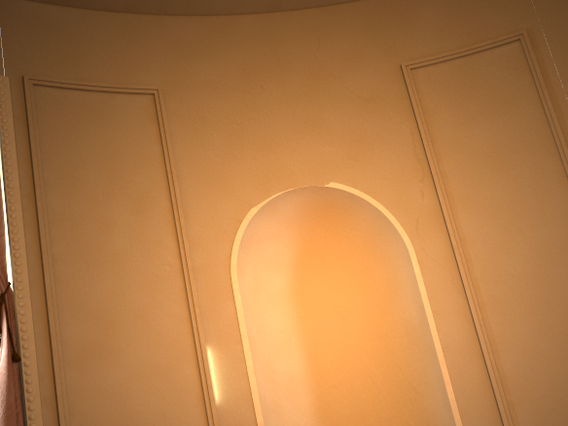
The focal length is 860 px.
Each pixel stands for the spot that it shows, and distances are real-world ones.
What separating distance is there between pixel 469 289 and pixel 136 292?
1.63 m

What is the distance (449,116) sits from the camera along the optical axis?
4698mm

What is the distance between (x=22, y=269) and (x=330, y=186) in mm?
1613

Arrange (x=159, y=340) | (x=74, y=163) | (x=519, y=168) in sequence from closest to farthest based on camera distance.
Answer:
1. (x=159, y=340)
2. (x=74, y=163)
3. (x=519, y=168)

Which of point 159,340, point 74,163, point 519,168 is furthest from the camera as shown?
point 519,168

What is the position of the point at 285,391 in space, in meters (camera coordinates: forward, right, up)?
(4.41, 0.01, -0.92)

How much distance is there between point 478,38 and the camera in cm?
485

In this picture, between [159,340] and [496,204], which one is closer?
[159,340]

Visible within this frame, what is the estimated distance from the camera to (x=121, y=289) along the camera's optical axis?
402cm

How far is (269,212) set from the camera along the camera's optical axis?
4.57 m

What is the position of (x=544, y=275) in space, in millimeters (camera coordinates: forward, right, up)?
(4256, 1300, -312)

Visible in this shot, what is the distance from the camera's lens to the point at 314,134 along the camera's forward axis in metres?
4.68

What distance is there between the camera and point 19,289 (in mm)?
3786

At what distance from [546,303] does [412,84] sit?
1.42 metres

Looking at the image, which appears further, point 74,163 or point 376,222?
point 376,222

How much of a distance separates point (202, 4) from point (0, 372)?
7.62 ft

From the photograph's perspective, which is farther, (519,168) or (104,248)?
(519,168)

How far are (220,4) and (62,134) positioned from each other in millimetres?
1210

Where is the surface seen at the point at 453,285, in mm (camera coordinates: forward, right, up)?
(4307, 856, -365)

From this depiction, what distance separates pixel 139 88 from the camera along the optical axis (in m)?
4.56

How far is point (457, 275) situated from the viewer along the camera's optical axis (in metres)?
4.33

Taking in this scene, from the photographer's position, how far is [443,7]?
4977 mm

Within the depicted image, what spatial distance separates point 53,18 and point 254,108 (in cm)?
112
